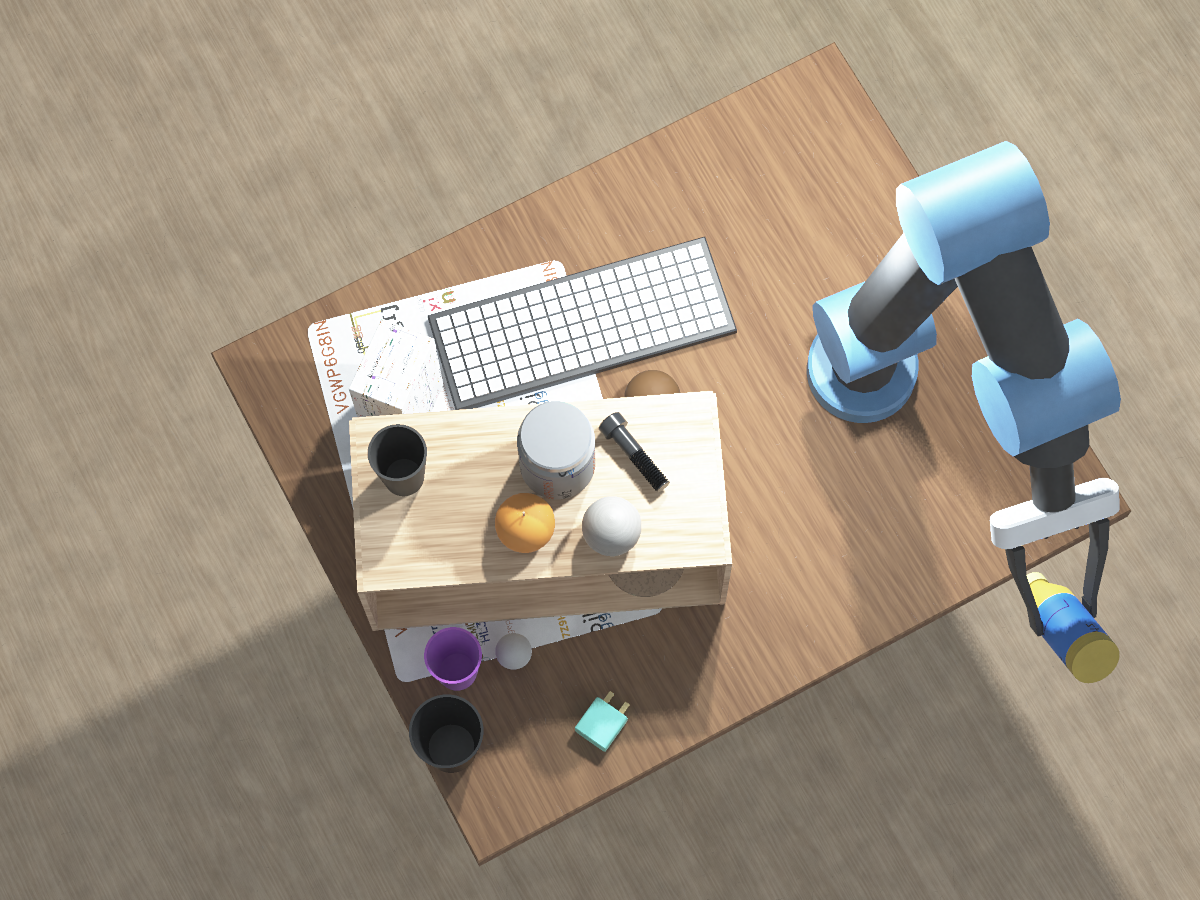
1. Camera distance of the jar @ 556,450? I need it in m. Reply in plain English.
Its depth is about 2.69 metres.
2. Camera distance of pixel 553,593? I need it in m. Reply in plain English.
Its depth is about 2.93 metres.
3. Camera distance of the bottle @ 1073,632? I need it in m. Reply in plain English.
Its depth is about 2.55 metres.
